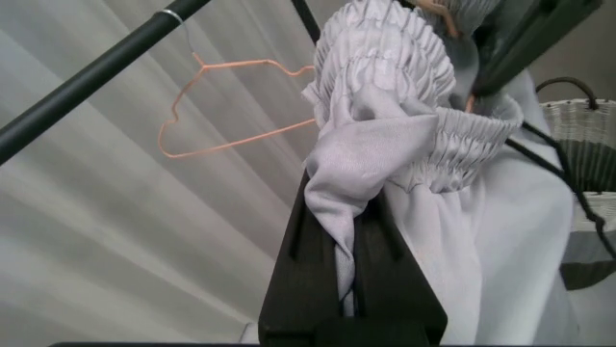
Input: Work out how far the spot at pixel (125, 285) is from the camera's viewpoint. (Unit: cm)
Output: around 101.7cm
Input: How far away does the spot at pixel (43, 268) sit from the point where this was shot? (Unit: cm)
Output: around 86.8cm
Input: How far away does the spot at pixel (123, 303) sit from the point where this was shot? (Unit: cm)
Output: around 102.3cm
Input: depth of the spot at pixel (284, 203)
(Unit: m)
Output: around 1.366m
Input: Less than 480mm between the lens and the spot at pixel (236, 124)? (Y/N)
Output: N
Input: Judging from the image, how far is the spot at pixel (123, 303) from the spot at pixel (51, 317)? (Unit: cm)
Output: around 18.4cm
